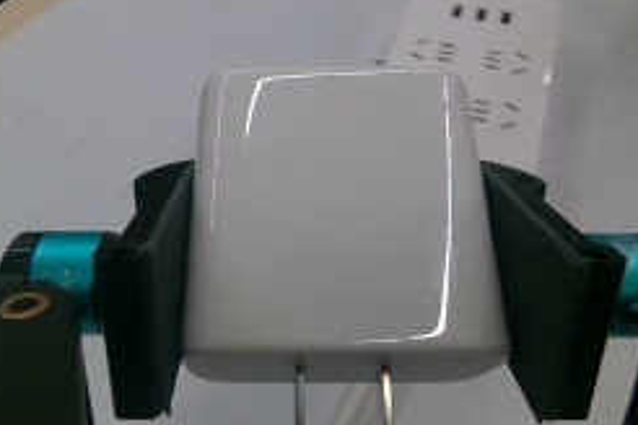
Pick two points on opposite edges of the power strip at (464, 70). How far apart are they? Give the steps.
Actual span ≈ 8.6 cm
Edges: (385, 57), (548, 85)
Span in the image = √((548 - 385)² + (85 - 57)²) = 165 px
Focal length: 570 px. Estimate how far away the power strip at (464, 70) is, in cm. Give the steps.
Depth = focal length · actual span / span in the image = 570 · 8.6 / 165 = 29.7 cm
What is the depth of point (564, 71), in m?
0.337
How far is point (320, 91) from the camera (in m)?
0.110
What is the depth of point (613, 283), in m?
0.071
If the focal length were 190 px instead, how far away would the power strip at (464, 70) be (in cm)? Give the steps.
Depth = focal length · actual span / span in the image = 190 · 8.6 / 165 = 9.9 cm
